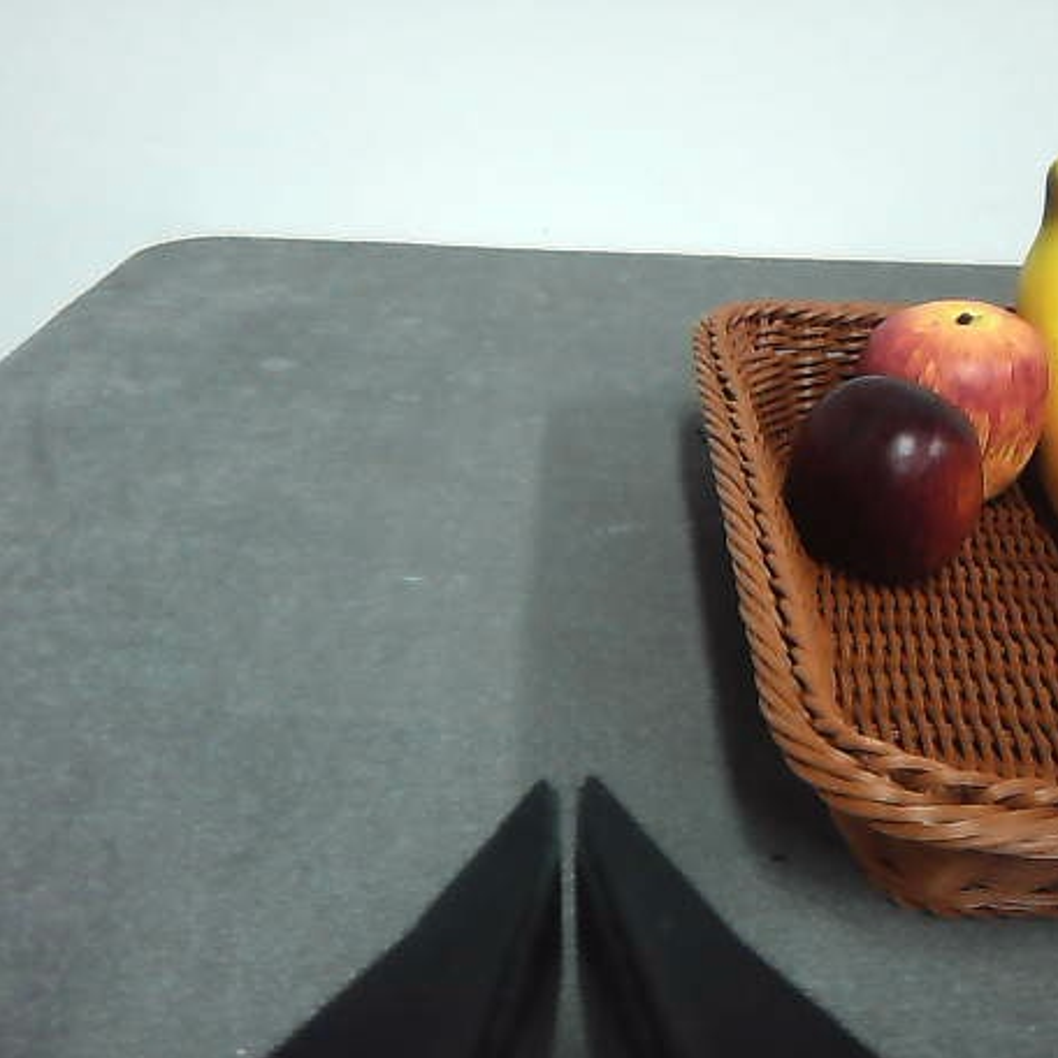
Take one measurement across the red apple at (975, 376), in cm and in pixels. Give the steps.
Real size: about 6.7 cm
Endpoints: (907, 306), (1038, 441)
Apparent size = sqrt((1038 - 907)^2 + (441 - 306)^2) = 188 px
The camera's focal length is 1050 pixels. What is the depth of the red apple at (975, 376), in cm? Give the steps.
Depth = focal length * real size / apparent size = 1050 * 6.7 / 188 = 37.4 cm
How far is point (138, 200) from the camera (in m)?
0.67
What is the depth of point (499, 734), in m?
0.30
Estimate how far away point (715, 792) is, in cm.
28.5
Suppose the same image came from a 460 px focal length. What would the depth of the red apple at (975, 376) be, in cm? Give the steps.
Depth = focal length * real size / apparent size = 460 * 6.7 / 188 = 16.4 cm
